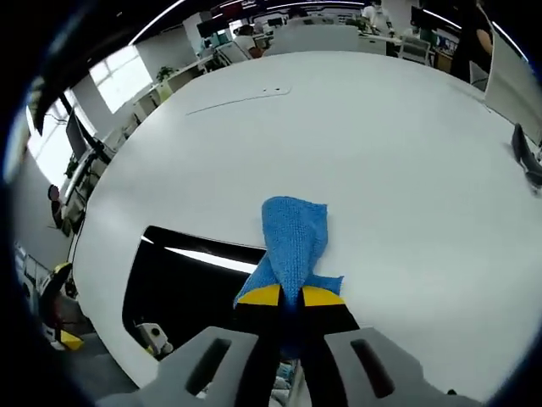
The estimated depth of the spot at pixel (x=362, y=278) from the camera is 0.129 m.
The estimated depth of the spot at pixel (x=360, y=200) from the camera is 0.167 m.
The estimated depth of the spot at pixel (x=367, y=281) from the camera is 0.126 m.
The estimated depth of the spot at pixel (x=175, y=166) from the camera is 0.265 m.
